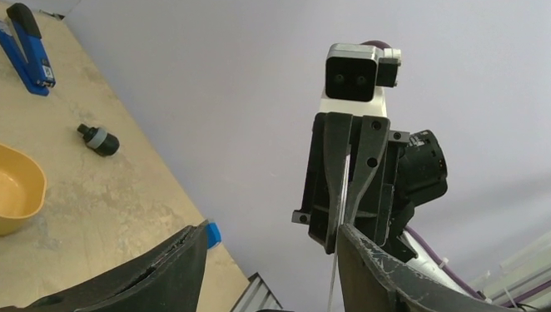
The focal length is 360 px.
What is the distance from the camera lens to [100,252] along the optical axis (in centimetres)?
49.9

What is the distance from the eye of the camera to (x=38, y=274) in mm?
410

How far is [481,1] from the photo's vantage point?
0.689 m

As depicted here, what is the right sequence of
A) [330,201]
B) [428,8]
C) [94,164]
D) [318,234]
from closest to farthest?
1. [330,201]
2. [318,234]
3. [94,164]
4. [428,8]

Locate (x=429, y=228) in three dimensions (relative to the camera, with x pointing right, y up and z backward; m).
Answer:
(0.331, -0.156, -0.751)

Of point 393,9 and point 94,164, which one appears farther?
point 393,9

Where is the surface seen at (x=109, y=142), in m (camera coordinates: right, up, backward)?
(-0.281, 0.022, -0.615)

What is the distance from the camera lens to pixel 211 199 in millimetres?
790

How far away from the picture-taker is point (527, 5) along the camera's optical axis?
0.676 metres

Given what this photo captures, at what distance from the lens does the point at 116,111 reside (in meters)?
0.759

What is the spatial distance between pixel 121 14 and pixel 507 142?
86.5cm

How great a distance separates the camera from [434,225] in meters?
0.747

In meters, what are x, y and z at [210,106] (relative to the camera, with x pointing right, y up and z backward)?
(-0.138, 0.104, -0.772)

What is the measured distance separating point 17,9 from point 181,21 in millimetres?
283

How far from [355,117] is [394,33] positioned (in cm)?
52.0

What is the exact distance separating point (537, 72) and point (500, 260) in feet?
1.289

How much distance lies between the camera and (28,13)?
609 millimetres

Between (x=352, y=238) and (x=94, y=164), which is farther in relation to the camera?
(x=94, y=164)

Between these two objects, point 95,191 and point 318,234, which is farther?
point 95,191

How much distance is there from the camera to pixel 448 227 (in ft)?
2.438

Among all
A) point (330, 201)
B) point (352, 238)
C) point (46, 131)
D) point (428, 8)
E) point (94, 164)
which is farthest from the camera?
point (428, 8)

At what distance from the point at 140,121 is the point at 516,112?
2.603 feet

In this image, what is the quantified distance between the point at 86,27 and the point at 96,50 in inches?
2.25
